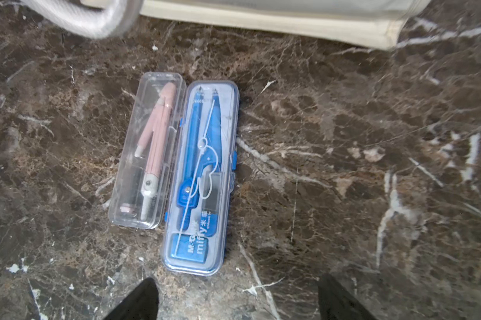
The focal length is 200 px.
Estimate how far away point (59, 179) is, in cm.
20.3
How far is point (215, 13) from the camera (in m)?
0.20
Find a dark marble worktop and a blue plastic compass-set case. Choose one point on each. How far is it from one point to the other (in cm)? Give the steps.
Dark marble worktop: pixel (352, 182), depth ≈ 16.3 cm
Blue plastic compass-set case: pixel (199, 179), depth ≈ 16.3 cm
Offset across the image ≈ 12.6 cm
Depth offset = 16.3 − 16.3 = 0.0 cm
Total distance = √(offset across the image² + depth offset²) = √(12.6² + 0.0²) = 12.6 cm
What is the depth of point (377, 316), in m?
0.14
